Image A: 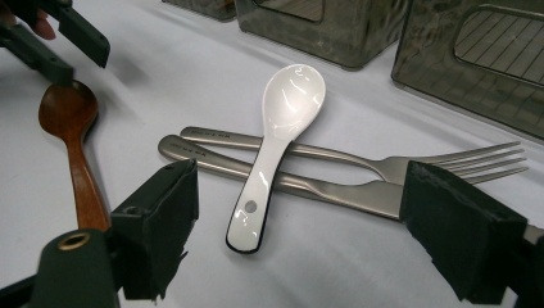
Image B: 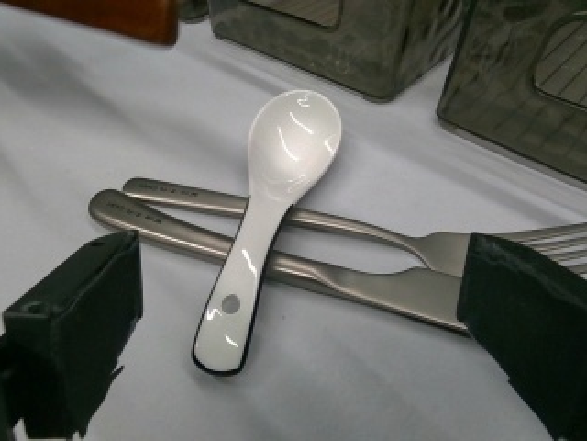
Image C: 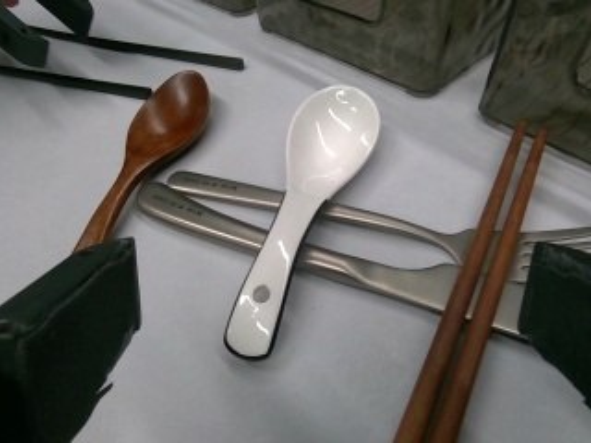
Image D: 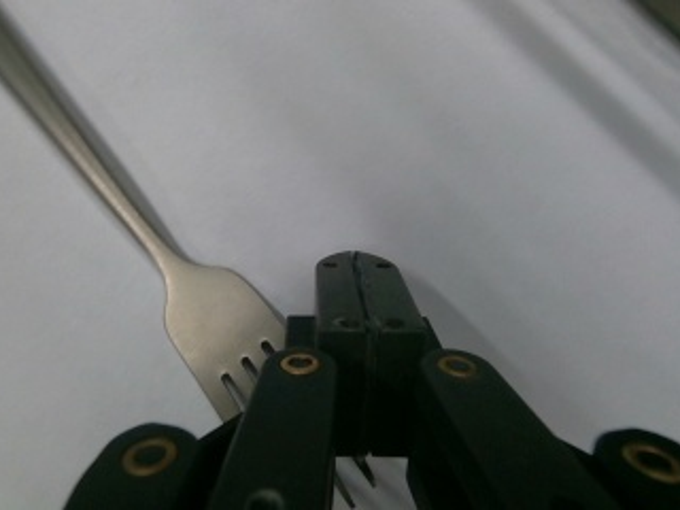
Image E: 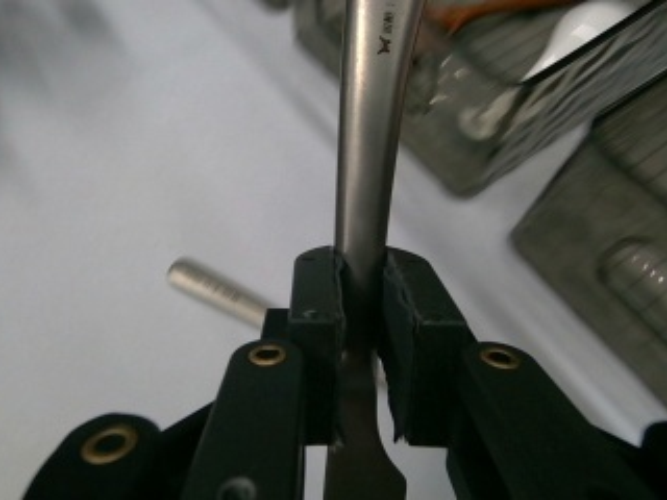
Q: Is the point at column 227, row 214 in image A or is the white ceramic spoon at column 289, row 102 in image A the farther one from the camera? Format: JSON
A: {"value": "white ceramic spoon at column 289, row 102 in image A"}
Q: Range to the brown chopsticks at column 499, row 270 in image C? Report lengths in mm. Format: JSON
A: {"value_mm": 138}
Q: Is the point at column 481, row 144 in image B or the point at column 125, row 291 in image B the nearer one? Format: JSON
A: {"value": "point at column 125, row 291 in image B"}
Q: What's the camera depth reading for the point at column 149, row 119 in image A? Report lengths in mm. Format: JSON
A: {"value_mm": 212}
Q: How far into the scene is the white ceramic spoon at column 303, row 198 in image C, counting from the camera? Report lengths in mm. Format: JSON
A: {"value_mm": 161}
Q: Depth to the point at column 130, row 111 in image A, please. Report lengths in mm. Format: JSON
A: {"value_mm": 224}
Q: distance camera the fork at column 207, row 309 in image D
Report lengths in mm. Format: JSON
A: {"value_mm": 107}
